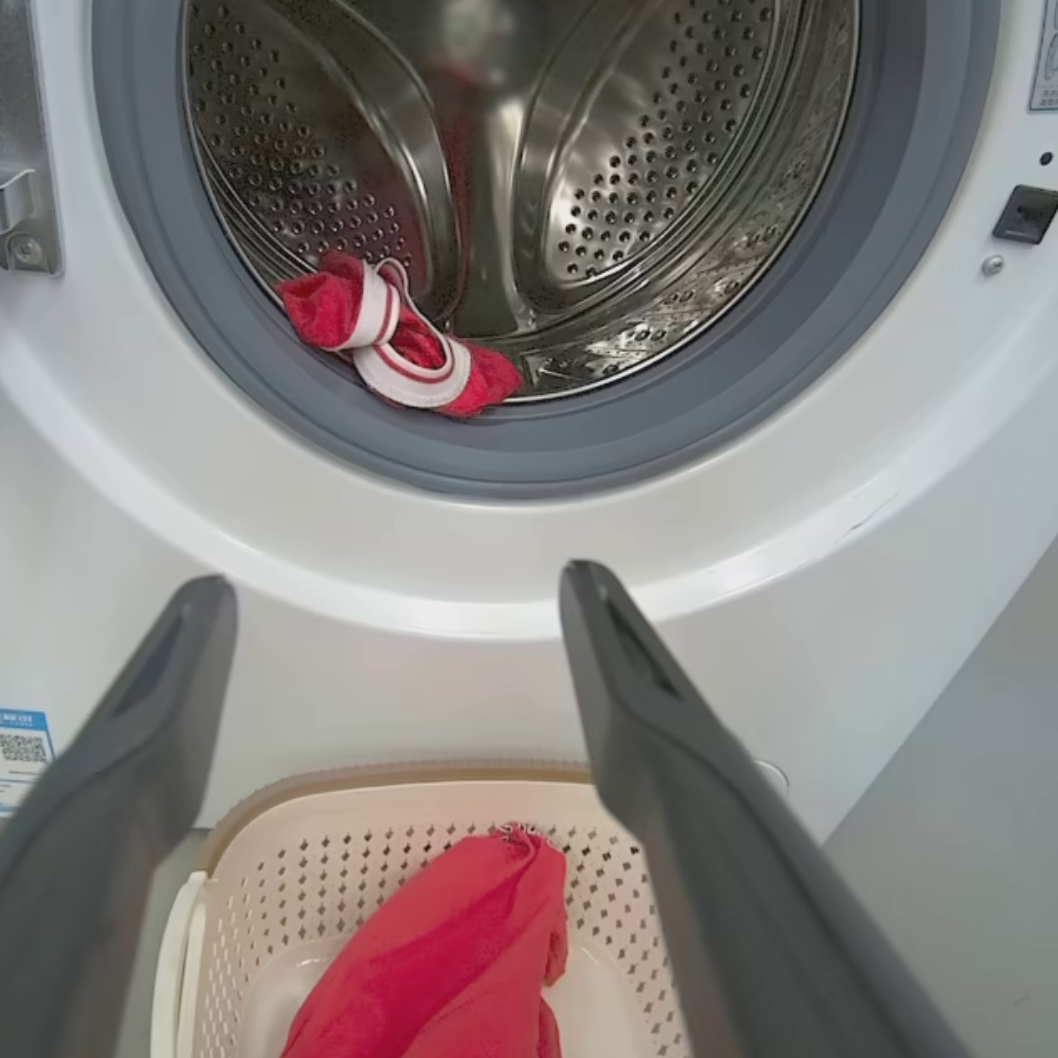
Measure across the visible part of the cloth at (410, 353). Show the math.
Real size: about 10.4 cm
Opposite edges: (317, 271), (476, 412)
Size in pixels = sqrt((476 - 317)^2 + (412 - 271)^2) = 213 px
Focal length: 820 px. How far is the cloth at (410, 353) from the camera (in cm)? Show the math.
Distance from the camera = focal length * real size / size in pixels = 820 * 10.4 / 213 = 40.0 cm
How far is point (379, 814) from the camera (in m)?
0.45
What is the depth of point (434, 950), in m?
0.41
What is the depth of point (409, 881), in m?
0.45
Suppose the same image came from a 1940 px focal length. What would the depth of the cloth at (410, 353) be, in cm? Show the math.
Distance from the camera = focal length * real size / size in pixels = 1940 * 10.4 / 213 = 94.7 cm
